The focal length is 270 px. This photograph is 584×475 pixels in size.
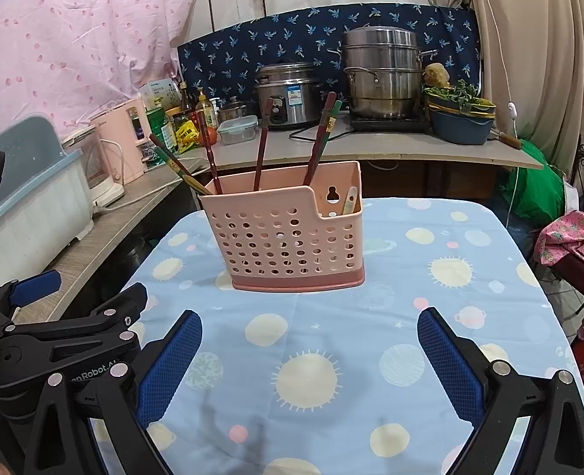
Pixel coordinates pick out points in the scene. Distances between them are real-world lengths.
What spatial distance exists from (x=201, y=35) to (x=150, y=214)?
1.053 meters

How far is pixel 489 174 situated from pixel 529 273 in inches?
23.01

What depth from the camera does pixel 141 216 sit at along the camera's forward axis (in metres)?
0.510

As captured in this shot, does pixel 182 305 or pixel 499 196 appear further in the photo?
pixel 499 196

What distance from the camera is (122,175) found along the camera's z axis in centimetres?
62.7

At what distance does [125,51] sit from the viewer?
29.10 inches

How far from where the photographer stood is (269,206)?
0.281 meters

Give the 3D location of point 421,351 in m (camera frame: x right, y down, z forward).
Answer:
(0.134, 0.119, 0.237)

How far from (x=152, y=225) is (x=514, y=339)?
33.50 inches

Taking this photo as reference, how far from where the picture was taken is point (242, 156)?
0.766 metres

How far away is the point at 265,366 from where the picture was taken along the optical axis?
26.3 cm

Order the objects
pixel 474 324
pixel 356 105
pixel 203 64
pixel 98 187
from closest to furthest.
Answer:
pixel 474 324 < pixel 98 187 < pixel 356 105 < pixel 203 64

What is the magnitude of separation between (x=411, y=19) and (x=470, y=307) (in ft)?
3.932

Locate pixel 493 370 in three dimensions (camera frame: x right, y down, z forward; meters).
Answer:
(0.058, 0.039, 0.054)

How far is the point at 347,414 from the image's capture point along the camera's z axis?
20.3 centimetres

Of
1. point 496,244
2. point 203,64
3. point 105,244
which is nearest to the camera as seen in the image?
point 496,244

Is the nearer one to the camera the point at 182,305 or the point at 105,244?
the point at 182,305

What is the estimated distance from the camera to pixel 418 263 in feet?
1.128

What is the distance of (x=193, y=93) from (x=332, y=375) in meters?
1.357

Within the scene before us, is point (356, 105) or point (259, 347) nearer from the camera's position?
point (259, 347)

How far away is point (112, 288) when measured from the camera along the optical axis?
63.6cm

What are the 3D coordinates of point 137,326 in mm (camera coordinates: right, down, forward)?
(-231, 130, 331)

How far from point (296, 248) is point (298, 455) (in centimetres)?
22.3
